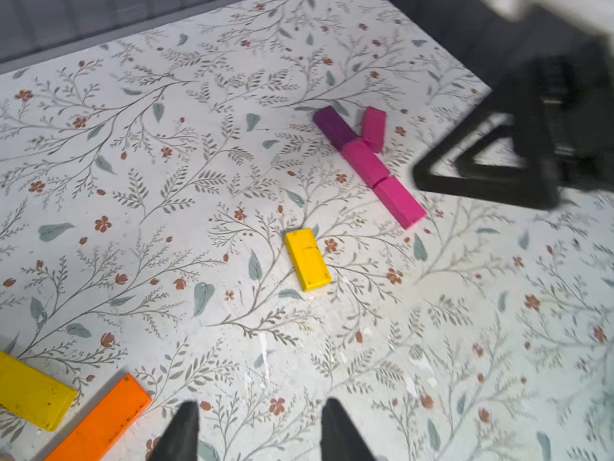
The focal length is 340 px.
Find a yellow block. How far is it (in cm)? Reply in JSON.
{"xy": [30, 394], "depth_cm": 26.1}
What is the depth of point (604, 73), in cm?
14.0
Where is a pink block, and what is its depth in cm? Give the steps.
Location: (396, 198)
Opposite edges: (381, 181), (416, 221)
Size in pixels = sqrt((416 - 381)^2 + (221 - 181)^2) = 53 px
Actual size ≈ 5.9 cm
Depth = focal length * actual size / size in pixels = 340 * 5.9 / 53 = 37.8 cm
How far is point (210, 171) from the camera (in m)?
0.39
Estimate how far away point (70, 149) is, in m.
0.38
